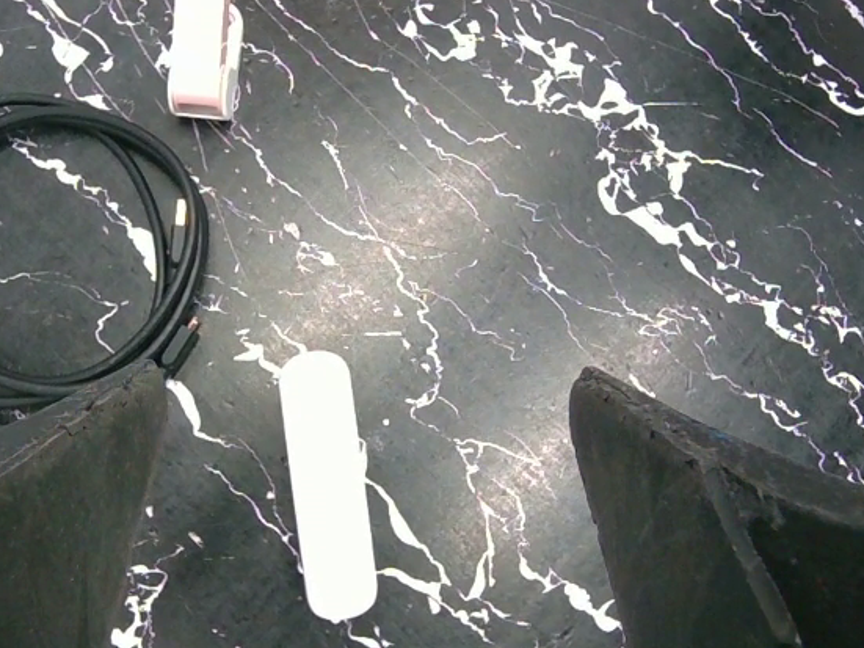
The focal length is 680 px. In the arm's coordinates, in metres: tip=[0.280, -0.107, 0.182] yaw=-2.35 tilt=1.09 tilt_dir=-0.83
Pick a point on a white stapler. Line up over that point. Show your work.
White stapler: at (206, 18)
Where the gripper would land: (341, 403)
Offset right in the image: about -0.062 m
Offset up in the image: about 0.169 m
Image right, in the arm's axes = (cos(yaw), sin(yaw)) = (cos(-2.35), sin(-2.35)) = (-0.703, -0.711)
Image up, in the arm's axes = (-sin(yaw), cos(yaw)) = (0.711, -0.703)
Move = offset right * image right + offset up * image up = -0.062 * (-0.703, -0.711) + 0.169 * (0.711, -0.703) = (0.164, -0.075) m
Target = tip + move = (0.280, -0.107) + (0.164, -0.075) = (0.444, -0.182) m
Length of the move = sqrt(0.164^2 + (-0.075)^2) = 0.180 m
Lined up already (within 0.02 m)? 0.180 >= 0.02, so no
